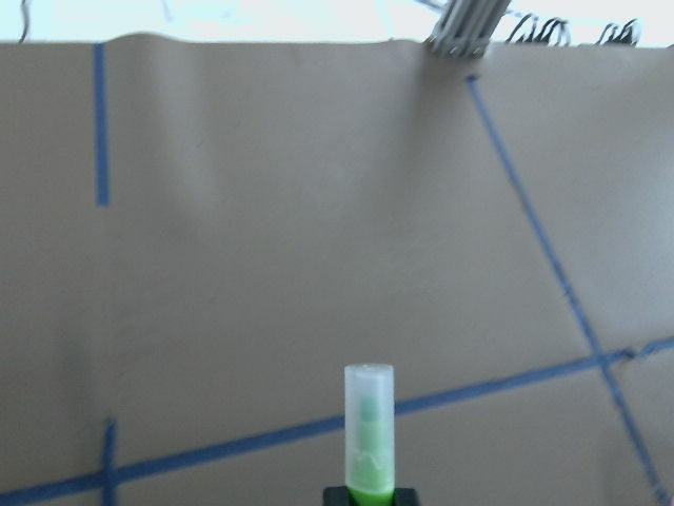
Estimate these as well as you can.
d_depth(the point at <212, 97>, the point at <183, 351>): 0.122m
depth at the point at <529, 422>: 0.393m
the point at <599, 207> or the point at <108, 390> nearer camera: The point at <108, 390>
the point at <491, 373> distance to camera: 0.407m
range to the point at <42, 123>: 0.430m
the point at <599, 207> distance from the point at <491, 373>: 0.249m
